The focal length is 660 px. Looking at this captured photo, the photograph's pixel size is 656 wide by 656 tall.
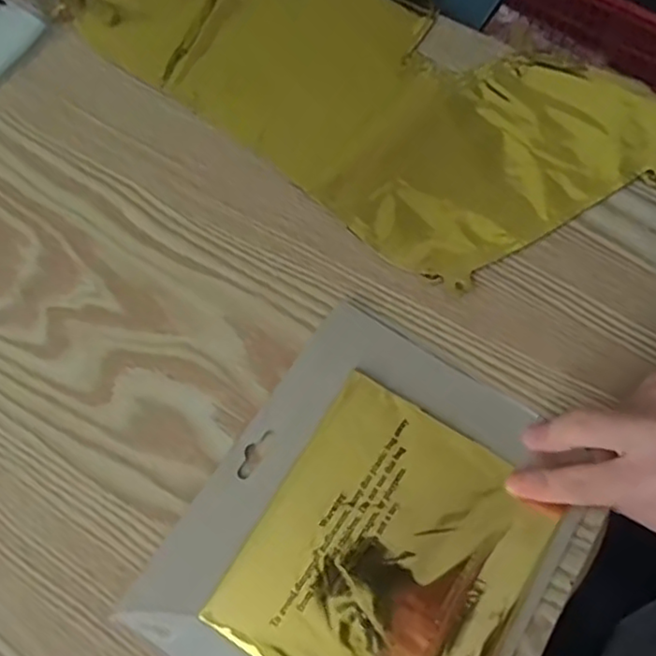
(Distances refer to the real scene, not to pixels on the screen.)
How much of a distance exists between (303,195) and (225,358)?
0.372ft

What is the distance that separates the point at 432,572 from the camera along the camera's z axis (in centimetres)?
31.6

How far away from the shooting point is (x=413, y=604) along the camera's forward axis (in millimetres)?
308

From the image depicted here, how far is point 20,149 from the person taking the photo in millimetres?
429

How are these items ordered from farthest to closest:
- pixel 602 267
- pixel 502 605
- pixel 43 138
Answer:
pixel 43 138 → pixel 602 267 → pixel 502 605

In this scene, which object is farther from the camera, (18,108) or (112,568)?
(18,108)

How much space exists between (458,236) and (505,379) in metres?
0.09

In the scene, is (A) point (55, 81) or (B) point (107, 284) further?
(A) point (55, 81)

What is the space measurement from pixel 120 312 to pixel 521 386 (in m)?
0.23

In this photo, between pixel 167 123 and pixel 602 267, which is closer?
pixel 602 267

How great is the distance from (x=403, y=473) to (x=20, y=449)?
7.89 inches

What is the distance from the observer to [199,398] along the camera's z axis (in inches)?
14.05

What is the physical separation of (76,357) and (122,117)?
6.67 inches

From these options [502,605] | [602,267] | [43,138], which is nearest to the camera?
[502,605]

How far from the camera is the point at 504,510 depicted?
327 millimetres

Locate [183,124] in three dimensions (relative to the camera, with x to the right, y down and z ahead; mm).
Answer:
(-94, -133, 433)

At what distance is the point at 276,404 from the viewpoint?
353 millimetres

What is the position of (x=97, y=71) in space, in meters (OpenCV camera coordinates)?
(-0.156, -0.174, 0.451)

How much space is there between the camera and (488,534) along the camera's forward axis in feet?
1.06

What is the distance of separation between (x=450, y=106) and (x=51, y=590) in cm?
36.2

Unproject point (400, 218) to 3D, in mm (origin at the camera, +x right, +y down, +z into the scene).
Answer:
(44, -66, 395)

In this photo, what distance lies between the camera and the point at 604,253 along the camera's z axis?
1.262 feet

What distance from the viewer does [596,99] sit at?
427mm
